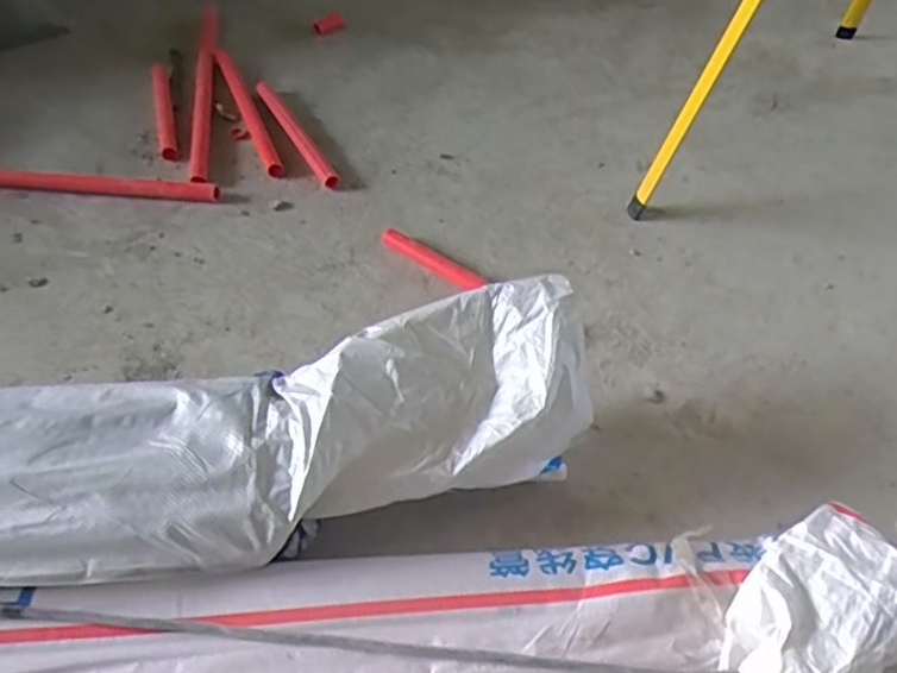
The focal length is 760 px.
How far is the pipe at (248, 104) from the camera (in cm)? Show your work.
Edge pixels: (219, 47), (279, 177)
Real span ≈ 18.7 cm
Span in the image = √((279 − 219)² + (177 − 47)²) = 143 px
Distance from the camera = focal length × real span ÷ span in the image = 760 × 18.7 ÷ 143 = 99.4 cm
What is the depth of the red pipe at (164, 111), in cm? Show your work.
Edge pixels: (158, 63), (169, 161)
Real span ≈ 12.9 cm
Span in the image = √((169 − 158)² + (161 − 63)²) = 99 px
Distance from the camera = focal length × real span ÷ span in the image = 760 × 12.9 ÷ 99 = 99.0 cm
